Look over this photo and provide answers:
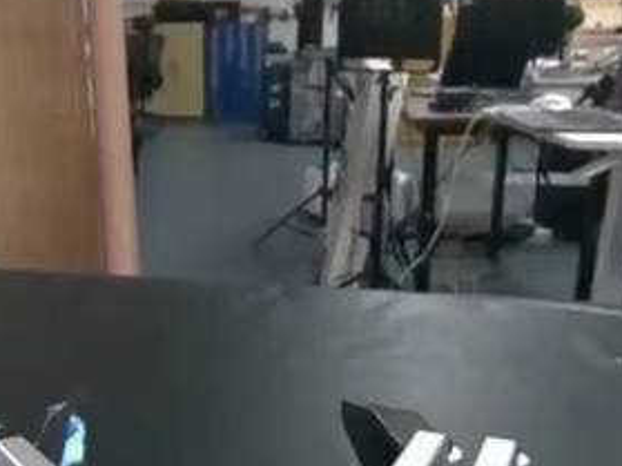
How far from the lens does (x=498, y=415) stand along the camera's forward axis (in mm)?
481

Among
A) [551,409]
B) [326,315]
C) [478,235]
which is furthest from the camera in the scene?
[478,235]

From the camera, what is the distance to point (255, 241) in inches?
142.41

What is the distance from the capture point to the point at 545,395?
512 mm

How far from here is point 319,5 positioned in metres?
3.236

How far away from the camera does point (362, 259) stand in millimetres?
2709

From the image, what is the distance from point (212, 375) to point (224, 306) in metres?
0.137

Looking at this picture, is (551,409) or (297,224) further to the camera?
(297,224)

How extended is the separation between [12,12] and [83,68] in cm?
24.5

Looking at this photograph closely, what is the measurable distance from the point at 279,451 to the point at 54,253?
1.809 m

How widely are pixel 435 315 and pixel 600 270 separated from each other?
4.211 feet

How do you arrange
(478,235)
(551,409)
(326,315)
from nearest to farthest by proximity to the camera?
(551,409)
(326,315)
(478,235)

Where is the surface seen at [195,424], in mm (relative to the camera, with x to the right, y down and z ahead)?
(-72, 119, 446)

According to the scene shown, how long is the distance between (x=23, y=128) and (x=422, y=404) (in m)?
1.754

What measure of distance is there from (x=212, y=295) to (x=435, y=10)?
5.735 ft

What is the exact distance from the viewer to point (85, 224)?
211.0 centimetres

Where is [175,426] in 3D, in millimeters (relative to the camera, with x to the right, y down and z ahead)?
(-84, 119, 441)

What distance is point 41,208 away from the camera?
6.657 ft

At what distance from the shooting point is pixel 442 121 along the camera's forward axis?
2259 mm

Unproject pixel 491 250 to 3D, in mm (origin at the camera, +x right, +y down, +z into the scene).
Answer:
(786, 81, 3474)

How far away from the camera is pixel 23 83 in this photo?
6.321ft

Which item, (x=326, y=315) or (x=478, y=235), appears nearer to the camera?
(x=326, y=315)
